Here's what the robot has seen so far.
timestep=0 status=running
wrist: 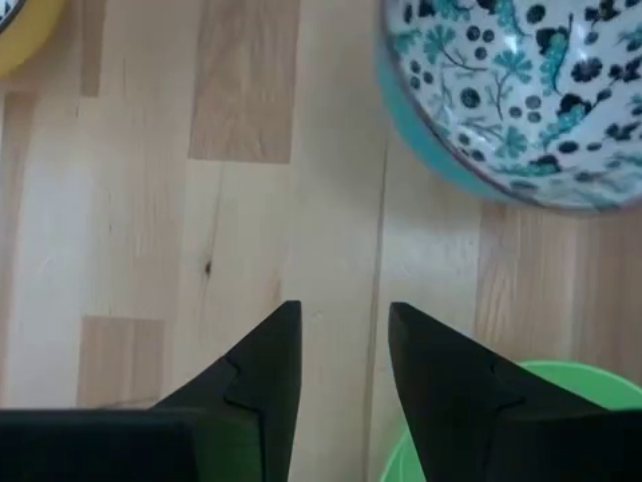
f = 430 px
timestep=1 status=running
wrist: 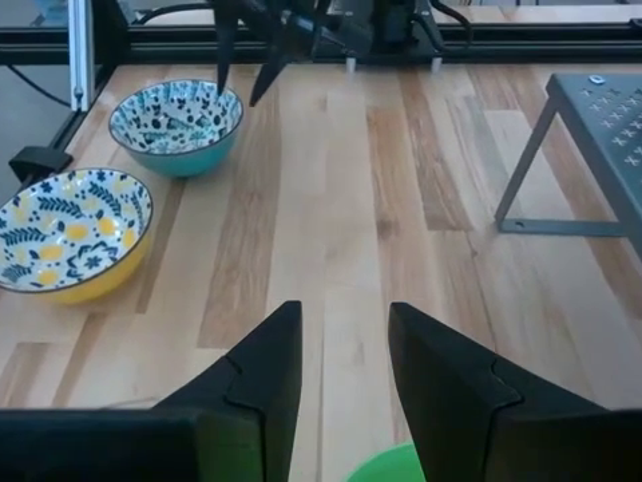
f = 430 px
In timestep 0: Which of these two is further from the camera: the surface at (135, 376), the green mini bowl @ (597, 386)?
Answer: surface at (135, 376)
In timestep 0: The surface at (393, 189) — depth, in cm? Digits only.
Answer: 19.7
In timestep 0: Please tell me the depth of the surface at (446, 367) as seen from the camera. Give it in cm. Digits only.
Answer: 7.3
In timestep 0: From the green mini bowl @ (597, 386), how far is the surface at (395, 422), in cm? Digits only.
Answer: 8.1
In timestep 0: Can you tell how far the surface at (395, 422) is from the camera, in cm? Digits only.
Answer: 19.4
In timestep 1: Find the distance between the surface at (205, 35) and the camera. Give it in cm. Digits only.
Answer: 58.7
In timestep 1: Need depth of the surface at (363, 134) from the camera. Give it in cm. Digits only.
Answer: 46.6
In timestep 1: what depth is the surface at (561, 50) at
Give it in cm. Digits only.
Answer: 56.5
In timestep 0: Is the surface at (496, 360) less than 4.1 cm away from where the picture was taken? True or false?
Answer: false
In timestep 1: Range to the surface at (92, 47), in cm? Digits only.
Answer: 51.1
